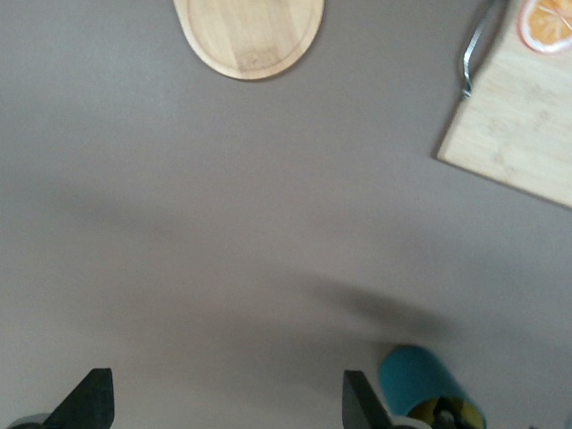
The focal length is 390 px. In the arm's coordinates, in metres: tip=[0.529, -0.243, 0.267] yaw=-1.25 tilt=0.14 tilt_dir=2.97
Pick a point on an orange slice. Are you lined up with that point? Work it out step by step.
Orange slice: at (546, 17)
Where the gripper would land: (260, 246)
Error right in the picture ≈ 0.261 m
Error up in the picture ≈ 0.214 m
Picture right, in the arm's axes = (cos(yaw), sin(yaw)) = (cos(-1.25), sin(-1.25)) = (0.315, -0.949)
Picture up, in the arm's axes = (-sin(yaw), cos(yaw)) = (0.949, 0.315)
Move = error right × picture right + error up × picture up = 0.261 × (0.315, -0.949) + 0.214 × (0.949, 0.315) = (0.285, -0.180) m
New position = tip + move = (0.529, -0.243) + (0.285, -0.180) = (0.814, -0.423) m
Distance to move = √(0.285² + (-0.180)²) = 0.337 m
Lined up (within 0.02 m)? 0.337 ≥ 0.02, so no
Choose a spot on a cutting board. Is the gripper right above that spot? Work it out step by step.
Cutting board: at (250, 38)
Where the gripper would land: (260, 246)
Error right in the picture ≈ -0.005 m
Error up in the picture ≈ 0.210 m
Picture right, in the arm's axes = (cos(yaw), sin(yaw)) = (cos(-1.25), sin(-1.25)) = (0.315, -0.949)
Picture up, in the arm's axes = (-sin(yaw), cos(yaw)) = (0.949, 0.315)
Move = error right × picture right + error up × picture up = -0.005 × (0.315, -0.949) + 0.210 × (0.949, 0.315) = (0.198, 0.071) m
New position = tip + move = (0.529, -0.243) + (0.198, 0.071) = (0.727, -0.172) m
Distance to move = √(0.198² + 0.071²) = 0.210 m
Lined up (within 0.02 m)? 0.210 ≥ 0.02, so no
